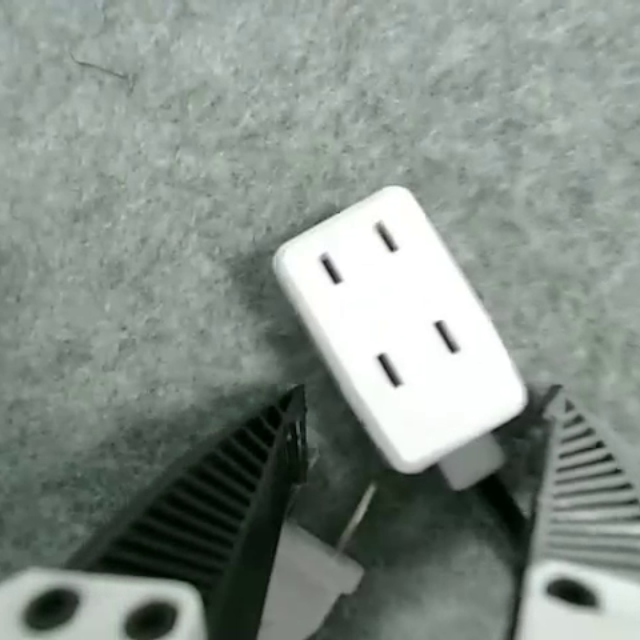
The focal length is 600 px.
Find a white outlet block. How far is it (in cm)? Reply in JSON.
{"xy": [400, 340], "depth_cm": 10.7}
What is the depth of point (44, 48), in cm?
14.9
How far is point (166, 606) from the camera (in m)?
0.073
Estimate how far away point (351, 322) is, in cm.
10.9
